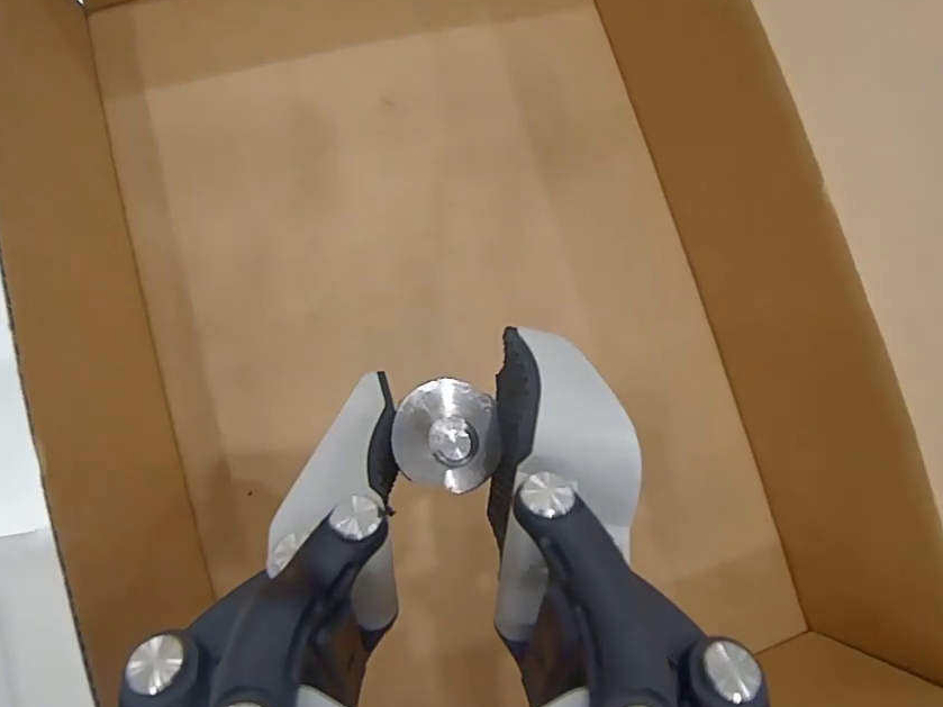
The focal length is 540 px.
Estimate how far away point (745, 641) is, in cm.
19.3
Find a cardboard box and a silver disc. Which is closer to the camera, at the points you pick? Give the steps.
Cardboard box: pixel (332, 94), depth ≈ 20.6 cm
Silver disc: pixel (446, 428), depth ≈ 11.2 cm
Compare the depths: 11.2 < 20.6
Answer: silver disc
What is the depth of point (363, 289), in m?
0.197
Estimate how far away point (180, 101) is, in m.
0.200
